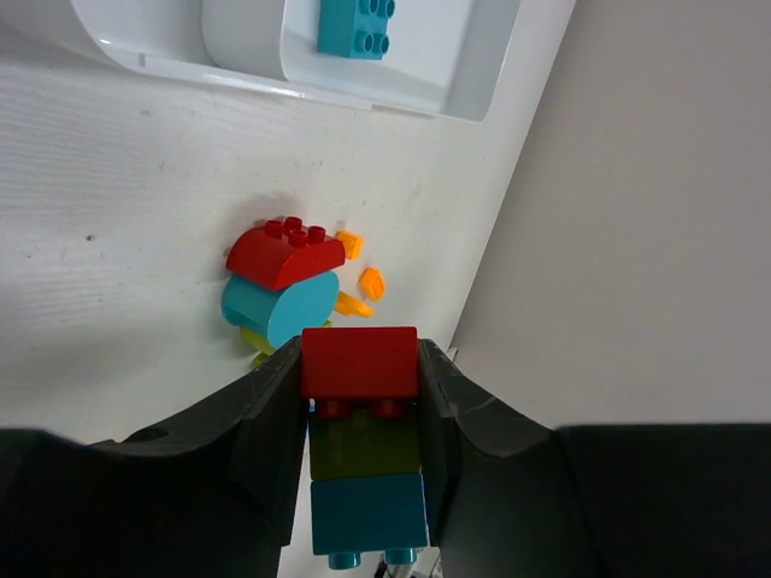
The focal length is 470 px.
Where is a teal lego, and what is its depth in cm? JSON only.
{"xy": [277, 316], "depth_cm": 23.6}
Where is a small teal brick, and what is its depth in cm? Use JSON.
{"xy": [352, 24], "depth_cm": 21.2}
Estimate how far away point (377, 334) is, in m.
0.13
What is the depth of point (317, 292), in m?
0.26
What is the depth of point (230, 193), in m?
0.22
